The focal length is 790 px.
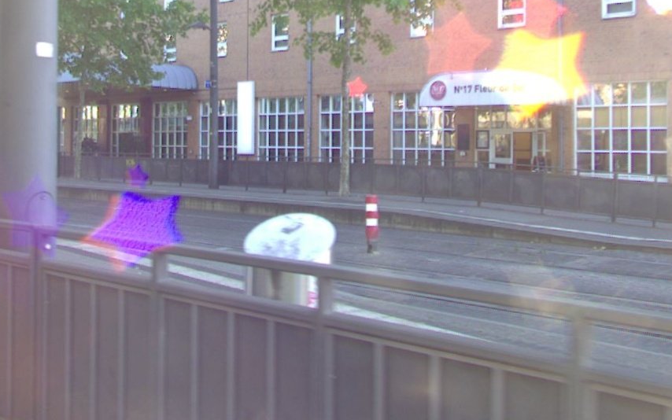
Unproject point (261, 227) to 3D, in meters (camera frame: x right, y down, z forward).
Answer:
(-1.42, 0.31, 14.91)

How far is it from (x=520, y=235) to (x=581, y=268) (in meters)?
3.15

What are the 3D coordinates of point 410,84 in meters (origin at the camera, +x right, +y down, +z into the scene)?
(3.05, -5.10, 32.97)

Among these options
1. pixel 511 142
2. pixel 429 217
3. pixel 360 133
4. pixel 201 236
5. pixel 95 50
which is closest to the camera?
pixel 201 236

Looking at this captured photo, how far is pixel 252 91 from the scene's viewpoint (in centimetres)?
3815

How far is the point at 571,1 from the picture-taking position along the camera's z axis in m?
28.9

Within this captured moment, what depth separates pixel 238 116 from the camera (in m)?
38.6

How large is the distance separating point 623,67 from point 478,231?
54.3 feet

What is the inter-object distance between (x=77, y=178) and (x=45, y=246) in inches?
704

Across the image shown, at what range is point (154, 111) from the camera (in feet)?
142

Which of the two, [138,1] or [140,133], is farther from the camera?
[140,133]

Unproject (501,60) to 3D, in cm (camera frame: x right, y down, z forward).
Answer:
(627, -563, 3059)

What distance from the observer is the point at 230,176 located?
22.4 meters

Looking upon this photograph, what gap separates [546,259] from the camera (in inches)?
447

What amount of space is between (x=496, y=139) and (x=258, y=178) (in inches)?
501

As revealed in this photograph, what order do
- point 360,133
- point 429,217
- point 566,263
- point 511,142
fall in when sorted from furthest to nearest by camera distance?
1. point 360,133
2. point 511,142
3. point 429,217
4. point 566,263

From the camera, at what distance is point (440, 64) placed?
1265 inches

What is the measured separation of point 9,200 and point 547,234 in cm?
1471

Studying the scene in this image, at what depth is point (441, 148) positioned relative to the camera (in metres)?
36.7

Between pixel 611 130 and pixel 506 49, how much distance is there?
4765 mm

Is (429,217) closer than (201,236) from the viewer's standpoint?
No

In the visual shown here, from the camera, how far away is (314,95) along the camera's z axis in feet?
118

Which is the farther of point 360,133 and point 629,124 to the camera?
point 360,133
